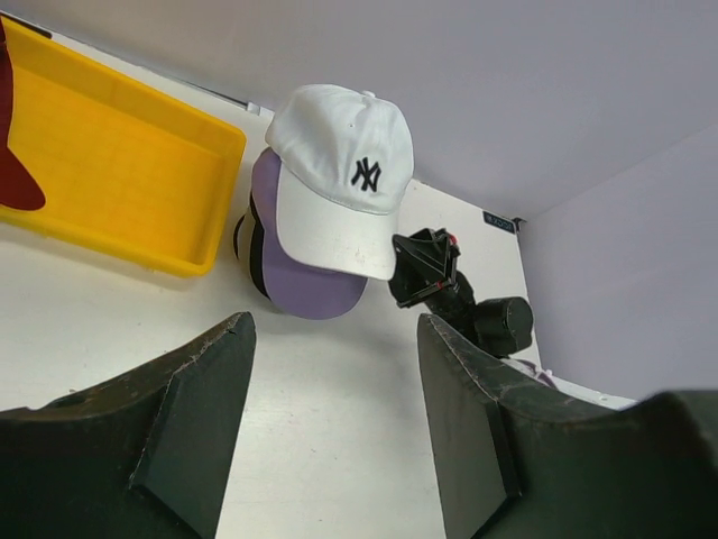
Determine the physical width of the white hat. (Unit: centimetres) Round it. Don't use digits. Fourteen centimetres.
Which of the white hat and the yellow tray is the camera farther from? The yellow tray.
